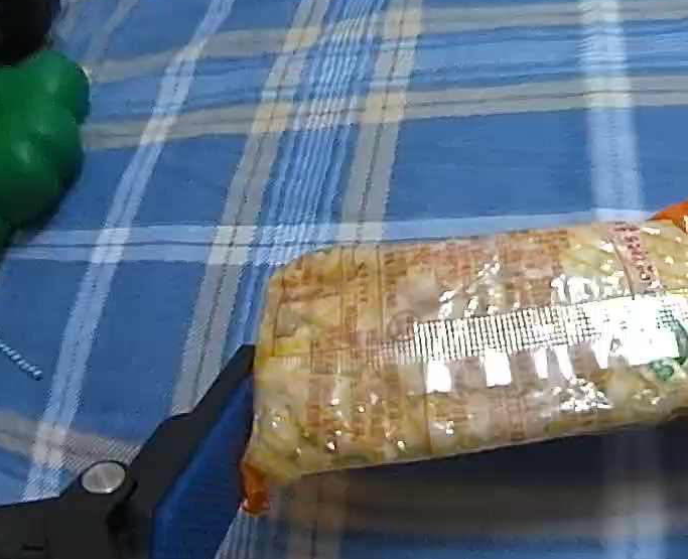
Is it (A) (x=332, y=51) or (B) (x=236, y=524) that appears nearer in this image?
(B) (x=236, y=524)

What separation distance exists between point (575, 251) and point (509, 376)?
2.6cm

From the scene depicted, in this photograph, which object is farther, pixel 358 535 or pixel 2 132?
pixel 2 132

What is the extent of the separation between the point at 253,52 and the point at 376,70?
5.3cm

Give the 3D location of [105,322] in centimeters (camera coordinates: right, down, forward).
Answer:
(-7.3, 1.5, 17.8)

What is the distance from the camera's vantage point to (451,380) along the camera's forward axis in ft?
0.322

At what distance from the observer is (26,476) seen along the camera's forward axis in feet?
0.535

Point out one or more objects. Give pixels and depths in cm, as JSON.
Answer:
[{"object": "blue plaid cloth", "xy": [546, 51], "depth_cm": 17.2}]

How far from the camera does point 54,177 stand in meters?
0.205

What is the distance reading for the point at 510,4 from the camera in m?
0.186

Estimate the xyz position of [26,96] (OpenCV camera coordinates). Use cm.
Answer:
(-12.8, -6.4, 21.2)

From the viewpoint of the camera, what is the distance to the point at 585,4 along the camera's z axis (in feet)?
0.577

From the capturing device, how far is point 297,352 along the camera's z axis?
0.108 meters

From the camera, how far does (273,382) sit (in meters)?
0.106

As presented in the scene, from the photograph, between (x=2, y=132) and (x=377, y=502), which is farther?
(x=2, y=132)

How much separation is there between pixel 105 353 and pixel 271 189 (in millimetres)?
70

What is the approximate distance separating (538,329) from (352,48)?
13.6cm

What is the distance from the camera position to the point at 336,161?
0.581ft
